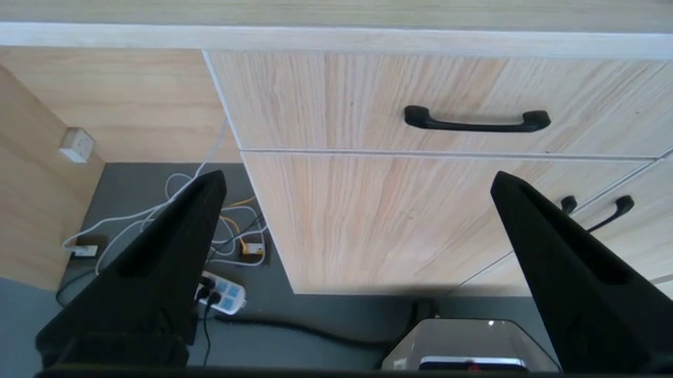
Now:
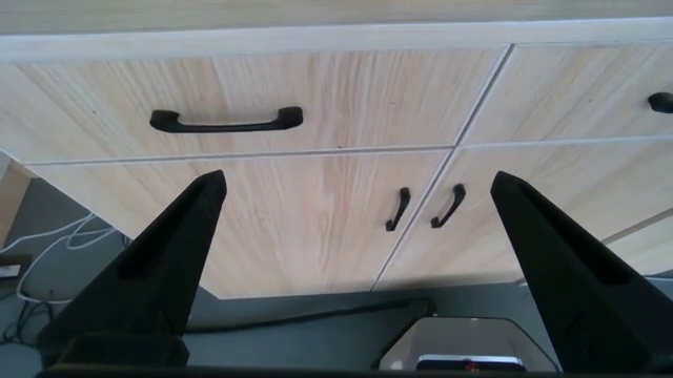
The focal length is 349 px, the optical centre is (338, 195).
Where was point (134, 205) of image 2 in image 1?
[303, 196]
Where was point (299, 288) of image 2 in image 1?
[379, 288]
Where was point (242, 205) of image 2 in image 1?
[404, 203]
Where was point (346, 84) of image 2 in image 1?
[611, 91]
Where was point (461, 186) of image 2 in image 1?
[628, 197]
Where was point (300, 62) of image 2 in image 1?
[588, 68]
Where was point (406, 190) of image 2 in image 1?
[572, 198]
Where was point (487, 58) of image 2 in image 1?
out of view
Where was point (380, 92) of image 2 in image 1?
[635, 101]
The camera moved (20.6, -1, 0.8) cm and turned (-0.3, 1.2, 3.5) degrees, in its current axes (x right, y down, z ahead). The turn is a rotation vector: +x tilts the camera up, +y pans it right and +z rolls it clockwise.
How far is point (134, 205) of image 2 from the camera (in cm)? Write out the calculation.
Match in image 1: (303, 196)
Lens distortion: small
With the camera's turn undone = (303, 196) rotated by (0.3, -1.2, -3.5) degrees = (296, 197)
Shift in x = 296 − 134 = 162 px
Pixels from centre = 296 − 338 = -42 px
Depth = (focal length × move right − pixels from centre × move ahead) / shift = (349 × 20.6 − (-42) × 0.8) / 162 = (7189.4 − (-33.6)) / 162 = 7223 / 162 = 44.6 cm
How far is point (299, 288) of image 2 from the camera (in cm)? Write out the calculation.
Match in image 1: (379, 288)
Lens distortion: small
With the camera's turn undone = (379, 288) rotated by (0.3, -1.2, -3.5) degrees = (377, 283)
Shift in x = 377 − 299 = 78 px
Pixels from centre = 377 − 338 = 39 px
Depth = (focal length × move right − pixels from centre × move ahead) / shift = (349 × 20.6 − 39 × 0.8) / 78 = (7189.4 − 31.2) / 78 = 7158.2 / 78 = 91.8 cm
